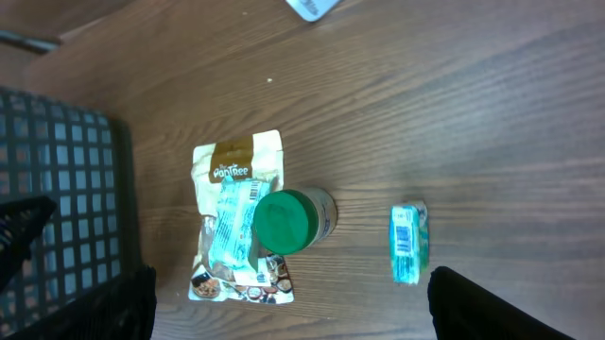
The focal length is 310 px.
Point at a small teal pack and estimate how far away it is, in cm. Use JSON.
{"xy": [408, 228], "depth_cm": 28.8}
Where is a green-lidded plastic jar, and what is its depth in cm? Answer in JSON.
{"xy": [295, 212], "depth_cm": 30.7}
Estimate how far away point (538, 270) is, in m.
0.284
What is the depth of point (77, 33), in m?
0.651
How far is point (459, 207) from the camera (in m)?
0.314
